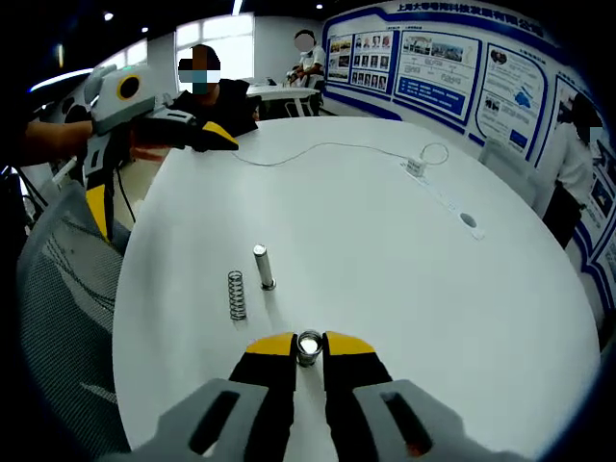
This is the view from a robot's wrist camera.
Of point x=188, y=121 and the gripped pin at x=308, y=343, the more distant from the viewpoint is point x=188, y=121.
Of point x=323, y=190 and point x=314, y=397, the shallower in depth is point x=314, y=397.
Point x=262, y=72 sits three hundred eleven centimetres from the camera.
